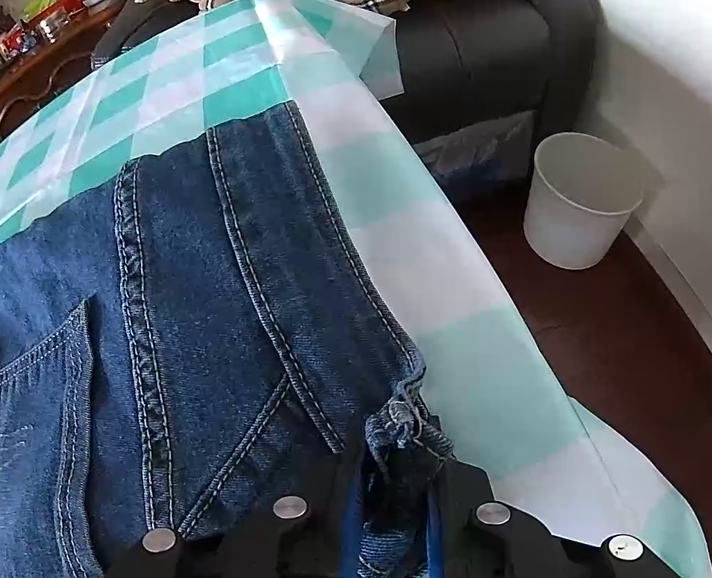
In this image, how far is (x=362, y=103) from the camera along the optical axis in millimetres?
223

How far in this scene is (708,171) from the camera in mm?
534

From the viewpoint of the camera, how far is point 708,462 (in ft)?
1.92

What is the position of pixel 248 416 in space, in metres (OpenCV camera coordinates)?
(-0.034, 0.039, 0.124)

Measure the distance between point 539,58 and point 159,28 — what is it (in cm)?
61.1

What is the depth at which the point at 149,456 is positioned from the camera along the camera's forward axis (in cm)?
12.3

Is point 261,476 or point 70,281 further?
point 70,281

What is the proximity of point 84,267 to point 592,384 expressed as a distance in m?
0.83

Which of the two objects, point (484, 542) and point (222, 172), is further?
point (222, 172)

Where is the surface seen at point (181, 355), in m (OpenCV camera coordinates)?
(-0.060, 0.022, 0.137)

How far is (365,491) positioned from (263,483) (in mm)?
40

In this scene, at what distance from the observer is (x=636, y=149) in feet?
2.27

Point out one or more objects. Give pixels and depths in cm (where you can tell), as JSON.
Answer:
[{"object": "jeans", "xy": [141, 351], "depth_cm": 13.8}, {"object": "black sofa", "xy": [485, 53], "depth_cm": 58.3}, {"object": "white bin", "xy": [583, 199]}]

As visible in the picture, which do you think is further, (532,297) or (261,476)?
(532,297)

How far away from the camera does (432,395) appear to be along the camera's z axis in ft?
0.44

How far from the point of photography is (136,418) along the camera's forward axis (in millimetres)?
129

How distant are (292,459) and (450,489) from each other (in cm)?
5.4

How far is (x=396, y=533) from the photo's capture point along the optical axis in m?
0.10
